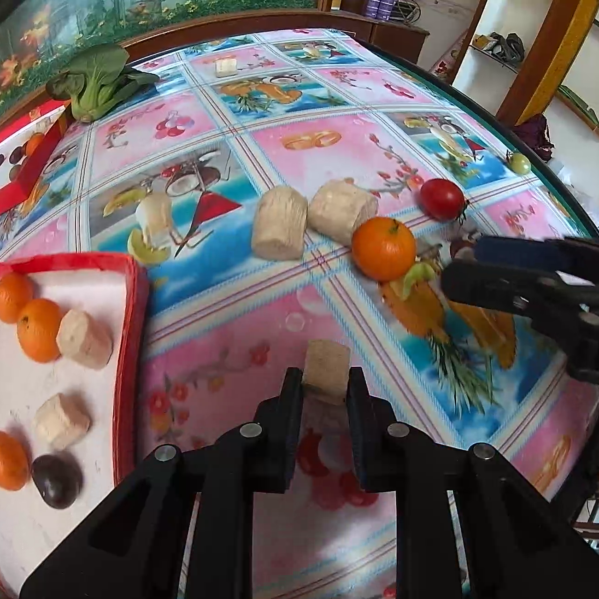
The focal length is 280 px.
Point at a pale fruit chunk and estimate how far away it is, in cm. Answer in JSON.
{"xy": [279, 223], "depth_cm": 13.6}
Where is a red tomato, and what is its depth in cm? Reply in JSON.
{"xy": [441, 198], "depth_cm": 17.1}
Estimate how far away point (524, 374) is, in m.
0.142
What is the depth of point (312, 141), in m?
0.207
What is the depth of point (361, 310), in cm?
14.9
